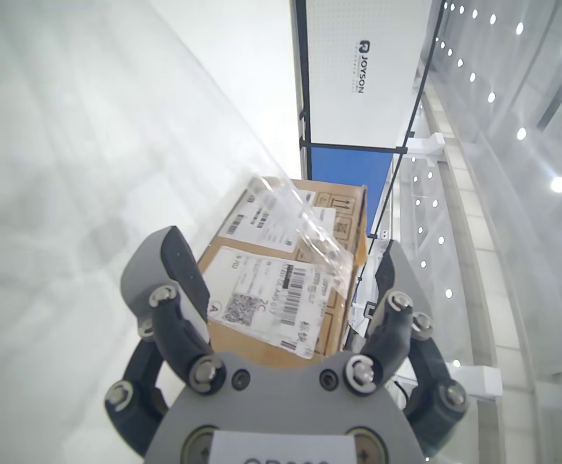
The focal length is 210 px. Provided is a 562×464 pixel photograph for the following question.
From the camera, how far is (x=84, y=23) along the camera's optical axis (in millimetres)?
104

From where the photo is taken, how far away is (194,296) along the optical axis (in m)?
0.092

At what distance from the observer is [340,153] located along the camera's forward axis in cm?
236.3

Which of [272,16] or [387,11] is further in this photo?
[387,11]

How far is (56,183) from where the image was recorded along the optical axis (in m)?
0.111

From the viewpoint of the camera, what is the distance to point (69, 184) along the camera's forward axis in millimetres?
117

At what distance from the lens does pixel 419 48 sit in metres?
1.517

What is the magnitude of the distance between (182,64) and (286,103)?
0.265 metres

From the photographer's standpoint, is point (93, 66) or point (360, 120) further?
point (360, 120)

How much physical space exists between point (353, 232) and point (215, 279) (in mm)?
167

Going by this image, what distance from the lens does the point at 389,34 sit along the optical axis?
1.518m

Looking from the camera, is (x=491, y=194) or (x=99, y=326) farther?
(x=491, y=194)

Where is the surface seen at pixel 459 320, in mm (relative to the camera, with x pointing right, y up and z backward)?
(4149, -2096, -4761)

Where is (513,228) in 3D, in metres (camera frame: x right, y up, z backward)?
(5.084, 0.086, -4.290)

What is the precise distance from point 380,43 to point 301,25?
66.4 cm

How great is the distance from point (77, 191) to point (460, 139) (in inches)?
318.18

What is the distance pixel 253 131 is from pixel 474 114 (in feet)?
25.569

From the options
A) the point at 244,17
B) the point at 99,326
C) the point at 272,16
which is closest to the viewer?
the point at 99,326

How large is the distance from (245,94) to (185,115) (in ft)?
0.389

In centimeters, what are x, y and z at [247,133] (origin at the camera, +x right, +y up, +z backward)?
(-5.3, 14.2, -29.8)

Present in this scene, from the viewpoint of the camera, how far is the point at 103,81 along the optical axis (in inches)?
4.83

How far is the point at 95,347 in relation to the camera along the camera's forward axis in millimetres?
144

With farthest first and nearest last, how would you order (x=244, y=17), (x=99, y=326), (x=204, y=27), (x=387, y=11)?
(x=387, y=11) → (x=244, y=17) → (x=204, y=27) → (x=99, y=326)
